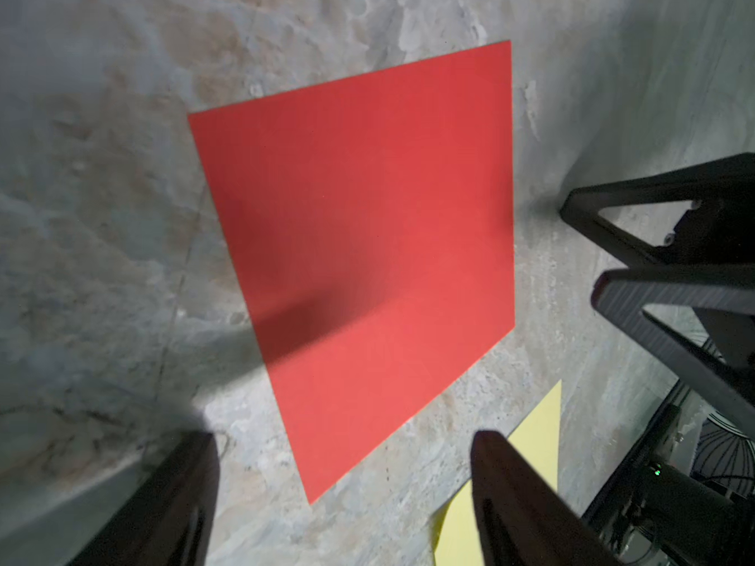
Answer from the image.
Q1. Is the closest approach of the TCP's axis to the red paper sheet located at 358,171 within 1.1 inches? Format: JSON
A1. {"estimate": false}

